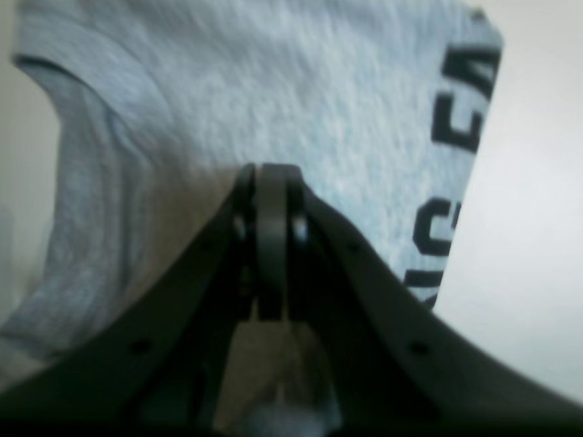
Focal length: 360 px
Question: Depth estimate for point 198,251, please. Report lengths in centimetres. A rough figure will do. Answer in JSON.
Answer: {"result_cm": 8}

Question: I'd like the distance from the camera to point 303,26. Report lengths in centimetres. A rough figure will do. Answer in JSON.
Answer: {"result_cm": 17}

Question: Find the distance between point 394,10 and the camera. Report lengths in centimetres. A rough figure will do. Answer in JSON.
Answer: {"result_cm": 16}

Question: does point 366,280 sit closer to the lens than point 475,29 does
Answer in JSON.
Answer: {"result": true}

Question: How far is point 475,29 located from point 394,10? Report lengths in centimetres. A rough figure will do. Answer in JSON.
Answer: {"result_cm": 4}

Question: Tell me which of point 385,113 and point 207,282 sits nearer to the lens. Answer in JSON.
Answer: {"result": "point 207,282"}

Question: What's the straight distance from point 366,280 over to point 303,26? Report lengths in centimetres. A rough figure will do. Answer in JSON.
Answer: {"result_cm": 14}

